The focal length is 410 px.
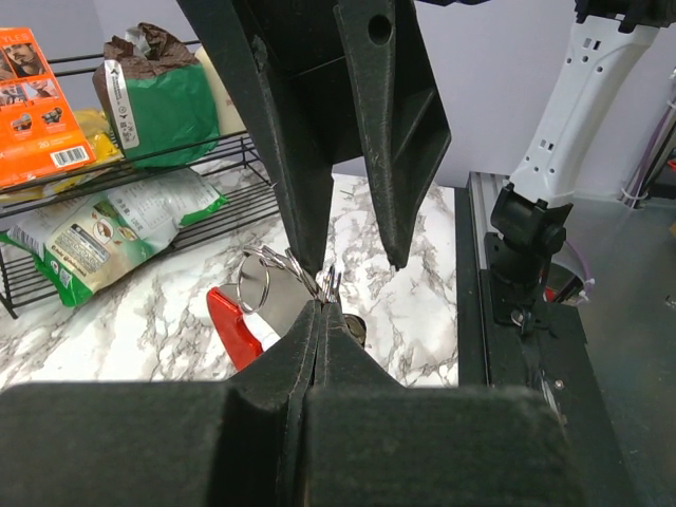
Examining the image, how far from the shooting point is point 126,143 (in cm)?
50.8

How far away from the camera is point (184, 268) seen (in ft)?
1.99

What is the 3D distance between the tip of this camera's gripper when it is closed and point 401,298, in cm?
43.6

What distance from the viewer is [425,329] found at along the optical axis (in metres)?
0.53

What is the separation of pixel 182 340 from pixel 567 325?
1.621 feet

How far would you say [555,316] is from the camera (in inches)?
21.67

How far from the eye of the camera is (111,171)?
1.724 feet

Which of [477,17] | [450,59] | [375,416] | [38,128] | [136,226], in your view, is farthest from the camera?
[450,59]

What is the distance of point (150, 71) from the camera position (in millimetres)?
480

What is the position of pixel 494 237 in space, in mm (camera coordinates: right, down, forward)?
(247, -34, 662)

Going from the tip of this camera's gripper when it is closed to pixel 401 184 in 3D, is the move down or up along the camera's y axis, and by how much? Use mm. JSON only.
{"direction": "up", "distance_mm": 47}

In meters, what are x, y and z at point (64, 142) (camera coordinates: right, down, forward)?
(-0.321, -0.135, 0.476)

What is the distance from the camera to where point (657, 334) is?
20.95 inches

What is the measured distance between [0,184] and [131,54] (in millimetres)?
205

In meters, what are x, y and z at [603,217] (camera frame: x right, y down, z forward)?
(0.473, -0.075, 0.738)

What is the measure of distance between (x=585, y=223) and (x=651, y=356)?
0.28 metres

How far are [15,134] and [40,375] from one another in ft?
0.89

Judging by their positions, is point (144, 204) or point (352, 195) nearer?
point (144, 204)

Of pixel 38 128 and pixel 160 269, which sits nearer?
pixel 38 128

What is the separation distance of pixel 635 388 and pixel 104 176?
2.259ft

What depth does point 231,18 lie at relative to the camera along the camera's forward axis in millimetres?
152

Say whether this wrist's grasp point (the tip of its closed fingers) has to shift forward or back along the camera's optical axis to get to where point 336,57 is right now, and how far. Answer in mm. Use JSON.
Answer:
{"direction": "forward", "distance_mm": 24}

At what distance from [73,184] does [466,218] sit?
1.952 feet

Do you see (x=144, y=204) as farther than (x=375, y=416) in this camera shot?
Yes

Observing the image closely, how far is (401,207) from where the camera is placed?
15.1 cm

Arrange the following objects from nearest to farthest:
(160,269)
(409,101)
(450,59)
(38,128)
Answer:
(409,101) → (38,128) → (160,269) → (450,59)

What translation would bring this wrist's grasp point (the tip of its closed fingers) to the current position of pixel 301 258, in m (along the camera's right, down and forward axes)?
(-0.009, -0.019, 0.009)
